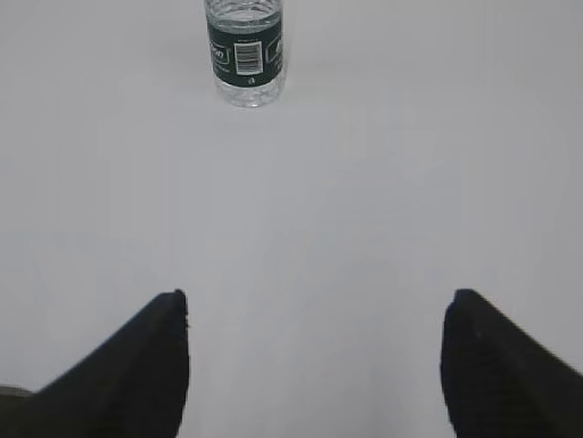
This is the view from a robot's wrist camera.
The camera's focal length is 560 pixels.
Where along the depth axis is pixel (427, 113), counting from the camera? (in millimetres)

~478 mm

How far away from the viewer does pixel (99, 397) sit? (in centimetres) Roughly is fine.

~8 cm

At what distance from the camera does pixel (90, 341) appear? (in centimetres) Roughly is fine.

~35 cm

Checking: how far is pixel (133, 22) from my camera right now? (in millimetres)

~541 mm

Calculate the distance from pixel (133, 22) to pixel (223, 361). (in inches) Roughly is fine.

~14 in

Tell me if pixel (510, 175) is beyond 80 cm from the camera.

No

